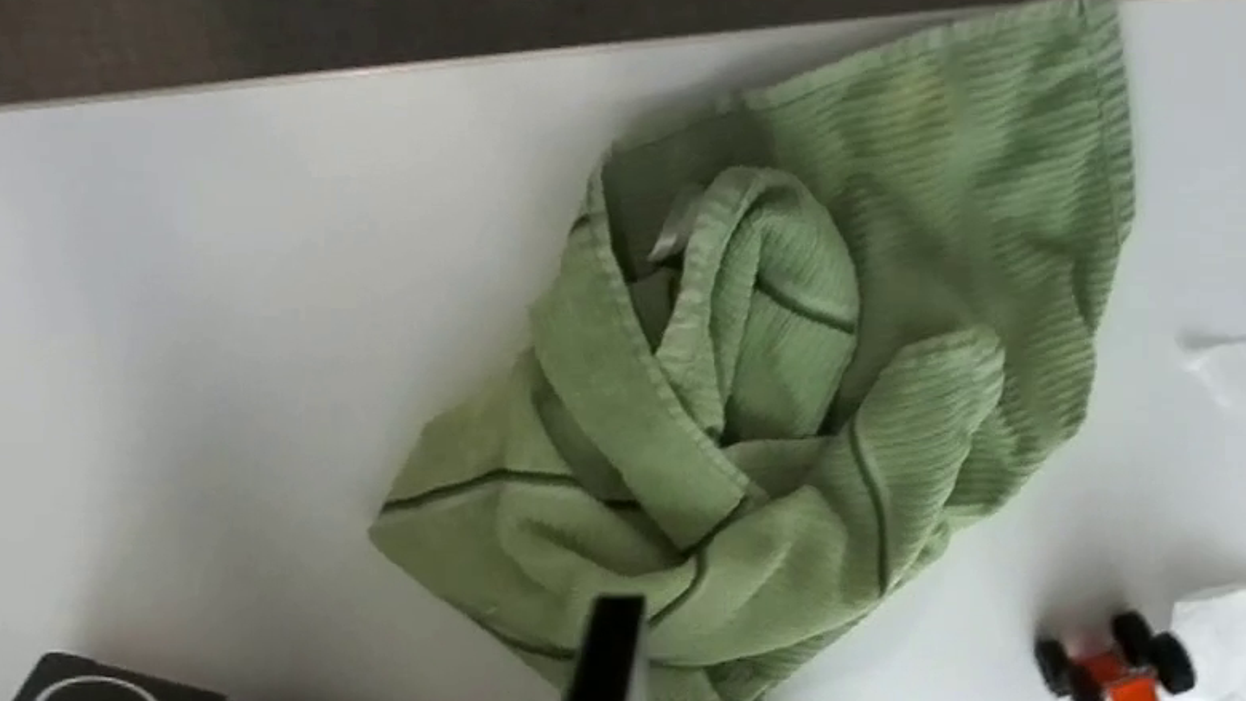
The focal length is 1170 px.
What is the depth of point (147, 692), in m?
0.47
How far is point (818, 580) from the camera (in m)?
0.47
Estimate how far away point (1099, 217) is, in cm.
47.9
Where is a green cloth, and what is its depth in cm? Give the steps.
Position in the image: (740, 406)
Edges: (502, 644), (1118, 7)
Size in pixels = √((1118 - 502)² + (644 - 7)²) = 886 px
Physical size ≈ 34.8 cm
Distance from the camera = focal length · physical size / size in pixels = 1170 · 34.8 / 886 = 46.0 cm
